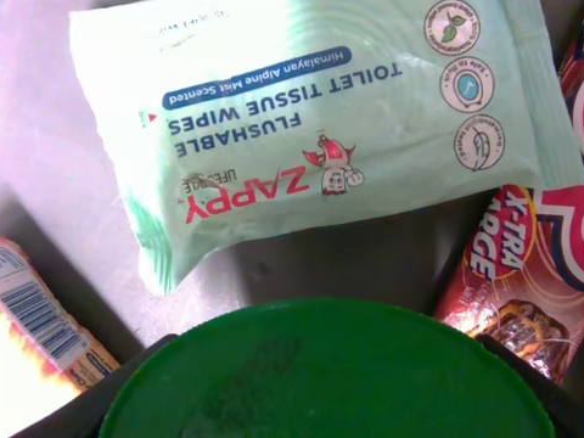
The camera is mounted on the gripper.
If the gripper needs to reach the red snack packet at pixel column 554, row 241, does it go left or right from the camera's viewpoint? Right
Suppose the camera were aimed squarely at the green lid. Which way, right or left, should it pan to center the red snack packet at pixel column 554, row 241? Right
Does the green lid fail to be farther from the camera than the pale green wipes pack? Yes
When painting this scene from back to front, would the green lid be painted before the pale green wipes pack? No
